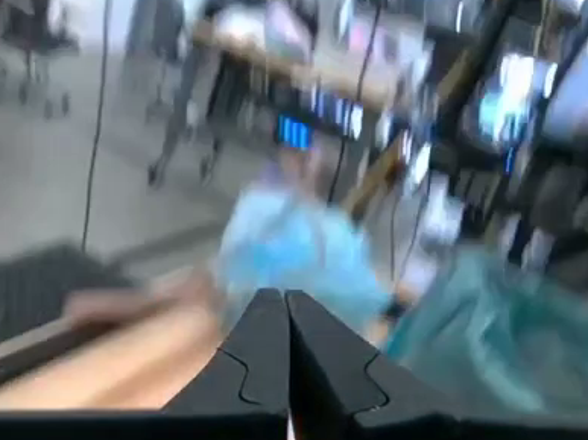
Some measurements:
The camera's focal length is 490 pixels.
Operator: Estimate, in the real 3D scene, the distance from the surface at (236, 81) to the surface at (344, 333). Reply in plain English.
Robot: Straight line: 141.8 inches.
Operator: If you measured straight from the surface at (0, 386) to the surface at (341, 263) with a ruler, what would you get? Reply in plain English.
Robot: The distance is about 14.3 inches.
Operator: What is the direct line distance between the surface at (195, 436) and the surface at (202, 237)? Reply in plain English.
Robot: Just about 105.0 inches.
